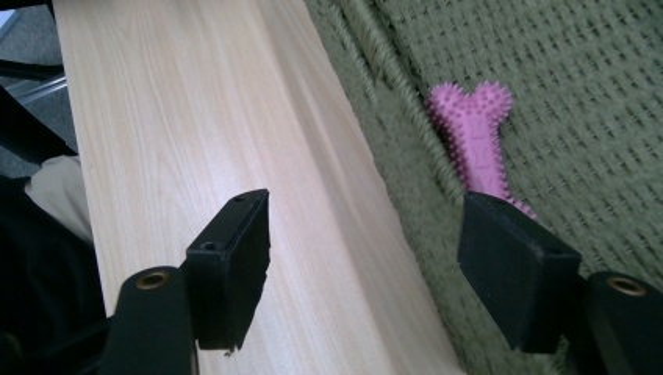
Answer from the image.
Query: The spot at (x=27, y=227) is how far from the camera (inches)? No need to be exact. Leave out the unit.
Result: 14
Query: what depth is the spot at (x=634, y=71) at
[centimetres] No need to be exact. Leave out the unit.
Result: 25
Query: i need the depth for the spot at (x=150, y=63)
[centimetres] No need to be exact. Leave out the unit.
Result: 32
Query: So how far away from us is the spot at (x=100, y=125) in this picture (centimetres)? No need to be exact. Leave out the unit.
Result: 30
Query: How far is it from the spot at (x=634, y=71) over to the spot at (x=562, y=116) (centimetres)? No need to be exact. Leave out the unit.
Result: 6
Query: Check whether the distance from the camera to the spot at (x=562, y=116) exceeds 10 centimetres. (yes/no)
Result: yes
